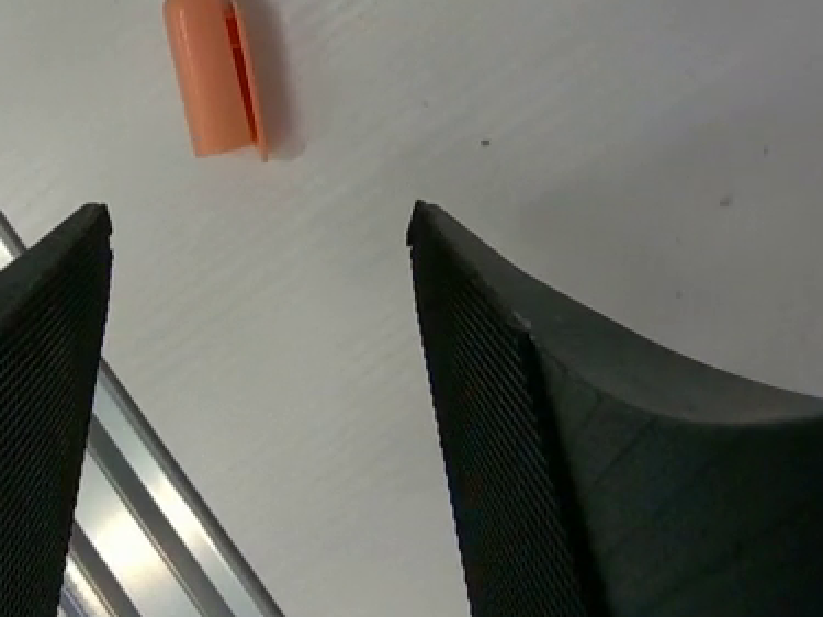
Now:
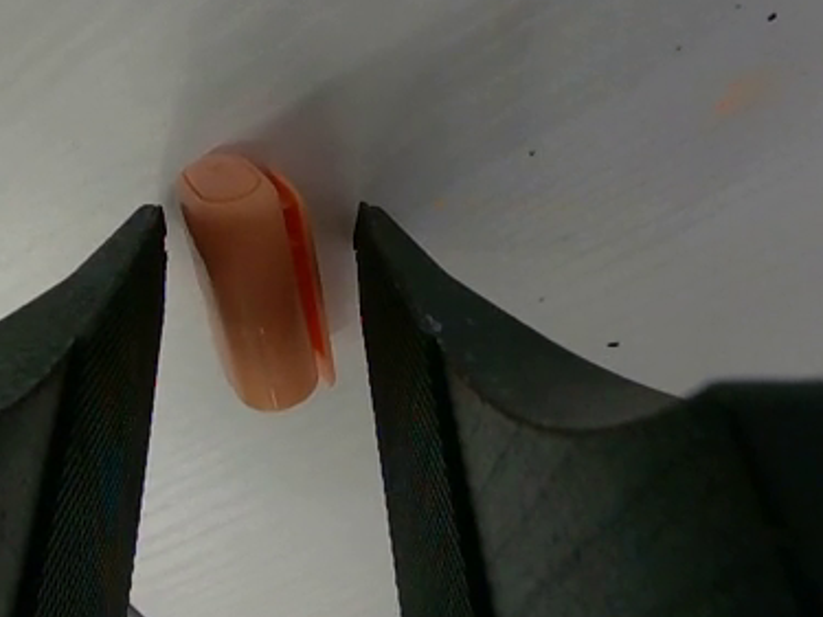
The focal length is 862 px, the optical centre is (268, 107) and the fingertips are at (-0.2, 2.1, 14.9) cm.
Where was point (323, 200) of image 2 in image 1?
[255, 10]
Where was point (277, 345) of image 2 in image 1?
[213, 111]
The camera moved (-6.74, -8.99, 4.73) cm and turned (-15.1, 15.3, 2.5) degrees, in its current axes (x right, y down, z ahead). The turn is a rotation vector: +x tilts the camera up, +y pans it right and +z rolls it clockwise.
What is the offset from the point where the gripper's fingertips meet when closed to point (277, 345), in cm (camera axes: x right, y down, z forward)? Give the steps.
Match in image 1: (213, 111)
Lens distortion: small
Without the rotation = (213, 111) rotated by (15.1, -15.3, -2.5) degrees = (-41, -121)
Shift in y = -121 - 345 = -466 px
Pixels from centre = -121 - 107 = -228 px
Depth = (focal length · move down - pixels from centre · move ahead) / shift = (862 · (-8.99) - (-228) · 4.73) / (-466) = (-7749.38 - (-1078.44)) / (-466) = -6670.94 / (-466) = 14.3 cm
Right of the camera = (x - centre x) · depth / focal length = (277 - 268) · 14.3 / 862 = 0.1 cm
Down from the camera = (y - centre y) · depth / focal length = (345 - 107) · 14.3 / 862 = 3.9 cm
From the fingertips = (right, down, depth) - fingertips = (0.1, 3.9, 14.3) - (-0.2, 2.1, 14.9) = (0.3, 1.8, -0.6) cm
Is that point where the fingertips would close? yes
